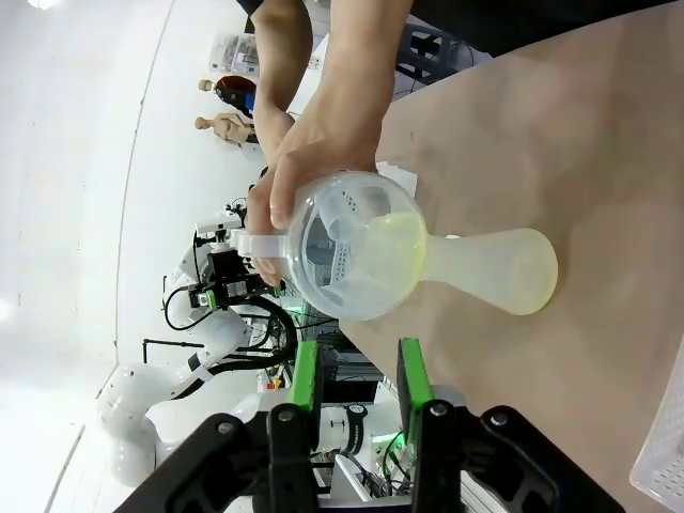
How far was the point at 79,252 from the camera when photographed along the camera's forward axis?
4.036 metres

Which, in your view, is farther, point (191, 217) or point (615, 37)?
point (191, 217)

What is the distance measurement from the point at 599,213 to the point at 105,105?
511.8 centimetres

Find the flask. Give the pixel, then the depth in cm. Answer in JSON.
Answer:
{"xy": [502, 273], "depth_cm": 37.6}

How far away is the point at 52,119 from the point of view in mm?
3572

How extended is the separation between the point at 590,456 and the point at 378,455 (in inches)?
25.21

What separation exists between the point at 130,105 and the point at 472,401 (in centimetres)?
498.4

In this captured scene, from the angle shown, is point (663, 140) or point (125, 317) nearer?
point (663, 140)

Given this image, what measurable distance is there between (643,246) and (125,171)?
4.995 meters

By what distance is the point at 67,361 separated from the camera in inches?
162.45

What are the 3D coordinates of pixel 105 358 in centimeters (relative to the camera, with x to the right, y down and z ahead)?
(-315.3, 126.5, 433.9)

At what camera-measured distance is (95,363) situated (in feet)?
14.102

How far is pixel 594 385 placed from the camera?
323mm

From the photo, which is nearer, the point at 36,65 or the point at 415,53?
the point at 415,53

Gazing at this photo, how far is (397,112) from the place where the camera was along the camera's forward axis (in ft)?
2.779

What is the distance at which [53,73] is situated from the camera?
11.282ft

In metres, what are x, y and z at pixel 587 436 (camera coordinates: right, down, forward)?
(0.252, 0.179, 0.315)

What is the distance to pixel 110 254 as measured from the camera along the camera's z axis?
13.895 ft
